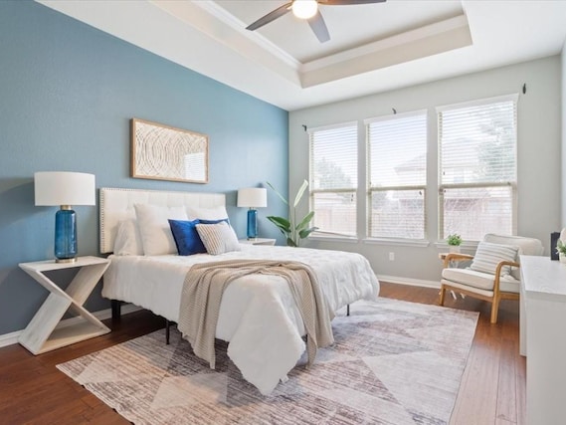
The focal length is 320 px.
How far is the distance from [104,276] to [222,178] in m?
2.03

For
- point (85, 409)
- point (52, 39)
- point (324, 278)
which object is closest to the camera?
point (85, 409)

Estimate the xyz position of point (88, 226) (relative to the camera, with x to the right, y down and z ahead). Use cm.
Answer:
(-193, 14, 325)

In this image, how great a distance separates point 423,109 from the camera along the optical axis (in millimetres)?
4546

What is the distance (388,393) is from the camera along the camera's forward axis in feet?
6.30

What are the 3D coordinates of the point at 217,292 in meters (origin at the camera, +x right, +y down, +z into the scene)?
(-0.43, 0.53, 2.15)

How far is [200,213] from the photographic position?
3837mm

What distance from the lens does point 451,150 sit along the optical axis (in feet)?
14.3

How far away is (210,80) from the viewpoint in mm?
4450

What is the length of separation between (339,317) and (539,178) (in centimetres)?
298

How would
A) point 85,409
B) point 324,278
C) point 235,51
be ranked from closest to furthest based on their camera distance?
point 85,409 < point 324,278 < point 235,51

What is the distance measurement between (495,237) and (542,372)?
9.08 ft

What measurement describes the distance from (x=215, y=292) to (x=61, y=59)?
8.75 ft

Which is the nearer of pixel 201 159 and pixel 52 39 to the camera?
pixel 52 39

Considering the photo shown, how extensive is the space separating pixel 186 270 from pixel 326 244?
3.41m

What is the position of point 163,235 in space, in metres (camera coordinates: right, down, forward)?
(-1.20, 0.23, 3.27)

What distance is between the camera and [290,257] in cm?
302

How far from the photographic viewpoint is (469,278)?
10.9 ft

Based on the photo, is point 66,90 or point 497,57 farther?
point 497,57

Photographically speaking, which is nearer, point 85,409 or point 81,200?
point 85,409

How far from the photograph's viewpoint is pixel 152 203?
146 inches

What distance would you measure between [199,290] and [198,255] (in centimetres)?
98

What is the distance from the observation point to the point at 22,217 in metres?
2.85
